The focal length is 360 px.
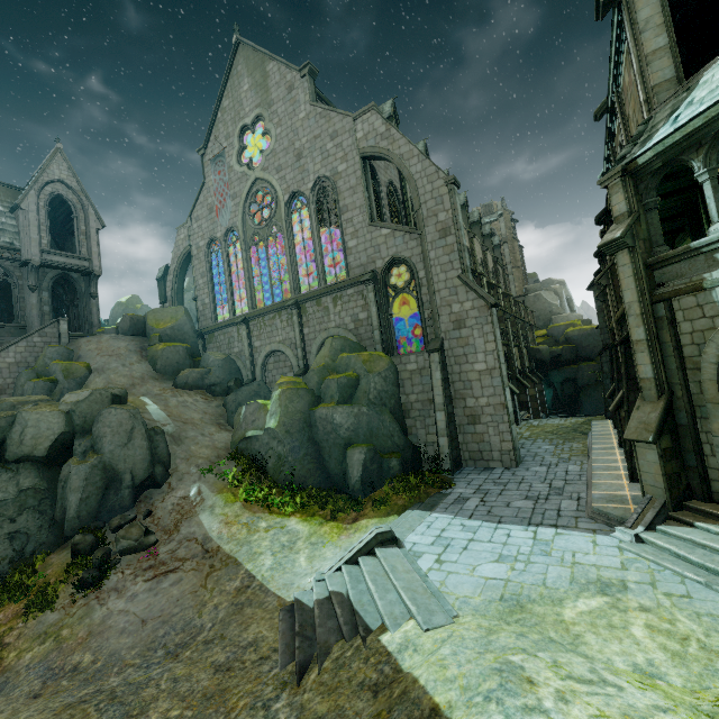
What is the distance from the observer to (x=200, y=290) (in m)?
29.1

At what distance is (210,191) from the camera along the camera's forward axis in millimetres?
28234

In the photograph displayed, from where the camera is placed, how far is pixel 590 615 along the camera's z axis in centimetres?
642

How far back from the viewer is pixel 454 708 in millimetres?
4445

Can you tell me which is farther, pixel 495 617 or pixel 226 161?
pixel 226 161

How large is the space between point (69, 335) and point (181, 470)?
52.7 ft

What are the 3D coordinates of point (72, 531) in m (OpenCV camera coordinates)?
(-10.76, 6.46, 13.48)

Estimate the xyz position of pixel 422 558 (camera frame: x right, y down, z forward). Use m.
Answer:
(1.63, 5.12, 9.23)

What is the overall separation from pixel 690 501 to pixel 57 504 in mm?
20620

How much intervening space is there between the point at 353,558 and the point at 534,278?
66110mm

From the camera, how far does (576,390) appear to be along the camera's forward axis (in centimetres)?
4553

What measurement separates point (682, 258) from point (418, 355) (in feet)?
36.2

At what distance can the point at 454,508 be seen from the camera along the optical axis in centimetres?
1238

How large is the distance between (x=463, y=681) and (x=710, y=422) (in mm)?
8123

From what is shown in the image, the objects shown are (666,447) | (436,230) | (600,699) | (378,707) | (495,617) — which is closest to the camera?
(600,699)

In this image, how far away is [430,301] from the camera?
18.4m

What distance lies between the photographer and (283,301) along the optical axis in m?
23.4

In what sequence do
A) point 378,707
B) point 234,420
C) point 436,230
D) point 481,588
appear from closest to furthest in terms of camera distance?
point 378,707 → point 481,588 → point 436,230 → point 234,420

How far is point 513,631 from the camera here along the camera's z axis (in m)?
6.07

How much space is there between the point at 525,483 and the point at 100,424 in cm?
1727

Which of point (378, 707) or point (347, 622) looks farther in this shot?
point (347, 622)

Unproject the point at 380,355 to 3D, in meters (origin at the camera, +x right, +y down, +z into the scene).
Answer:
(1.02, -0.19, 17.64)

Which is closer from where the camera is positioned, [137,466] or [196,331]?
[137,466]
